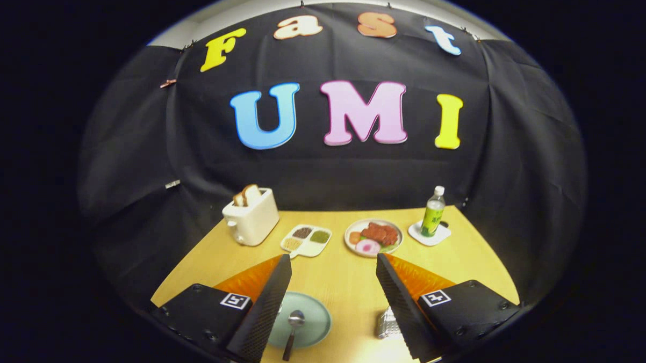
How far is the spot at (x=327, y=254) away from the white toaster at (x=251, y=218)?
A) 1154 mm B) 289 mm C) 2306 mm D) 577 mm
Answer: B)
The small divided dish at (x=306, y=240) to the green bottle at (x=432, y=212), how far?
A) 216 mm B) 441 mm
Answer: B)
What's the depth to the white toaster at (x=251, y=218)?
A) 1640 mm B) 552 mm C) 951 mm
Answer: B)
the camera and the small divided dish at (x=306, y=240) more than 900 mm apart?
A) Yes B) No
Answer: B)
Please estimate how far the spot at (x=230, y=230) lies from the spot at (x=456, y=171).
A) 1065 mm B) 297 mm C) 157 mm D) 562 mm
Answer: A)
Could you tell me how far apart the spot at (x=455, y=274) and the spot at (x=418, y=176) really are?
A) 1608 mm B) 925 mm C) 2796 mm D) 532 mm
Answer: D)
